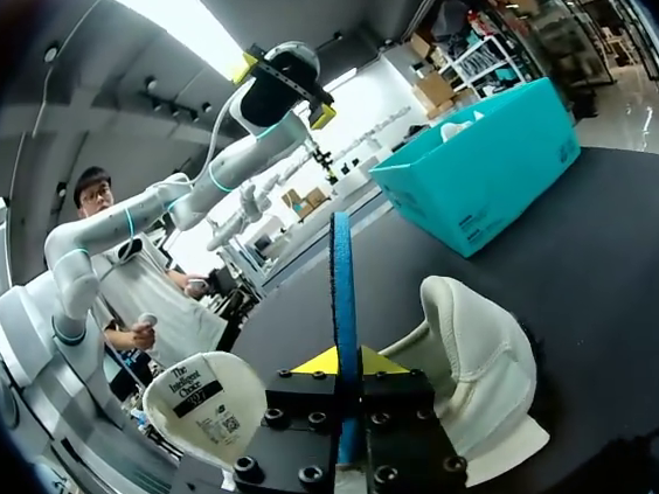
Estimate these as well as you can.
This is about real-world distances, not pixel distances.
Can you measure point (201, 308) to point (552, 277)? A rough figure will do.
roughly 1151 millimeters

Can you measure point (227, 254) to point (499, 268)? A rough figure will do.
roughly 2156 millimeters

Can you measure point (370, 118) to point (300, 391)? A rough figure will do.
roughly 4767 millimeters

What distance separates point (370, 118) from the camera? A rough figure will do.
roughly 4091 millimeters

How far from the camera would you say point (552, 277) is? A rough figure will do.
roughly 153 millimeters

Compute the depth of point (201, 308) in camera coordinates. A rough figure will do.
roughly 968 millimeters

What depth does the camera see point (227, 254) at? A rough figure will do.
roughly 2072 millimeters

